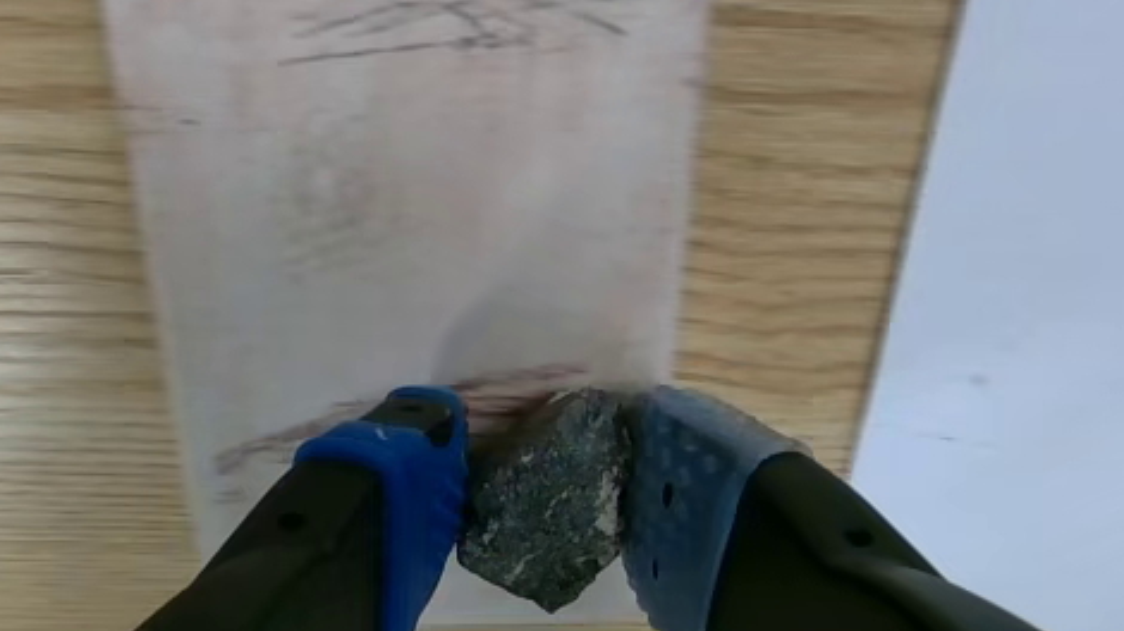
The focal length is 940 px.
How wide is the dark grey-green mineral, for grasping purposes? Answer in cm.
2.0 centimeters
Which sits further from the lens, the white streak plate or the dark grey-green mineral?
The dark grey-green mineral
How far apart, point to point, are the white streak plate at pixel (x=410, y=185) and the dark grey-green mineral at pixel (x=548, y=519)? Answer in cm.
5.1 centimeters
